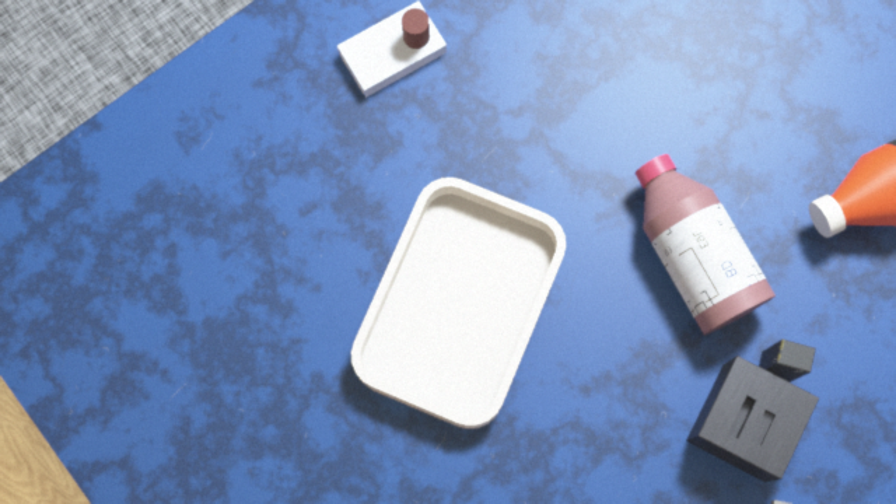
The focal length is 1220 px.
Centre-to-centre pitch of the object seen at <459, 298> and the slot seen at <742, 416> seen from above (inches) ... 9
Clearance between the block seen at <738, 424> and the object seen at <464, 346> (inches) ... 6
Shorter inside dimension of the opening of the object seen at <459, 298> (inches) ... 4
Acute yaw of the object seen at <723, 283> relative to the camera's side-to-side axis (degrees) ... 63
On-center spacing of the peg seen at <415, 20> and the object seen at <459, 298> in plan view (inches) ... 9
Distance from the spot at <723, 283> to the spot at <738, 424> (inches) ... 4
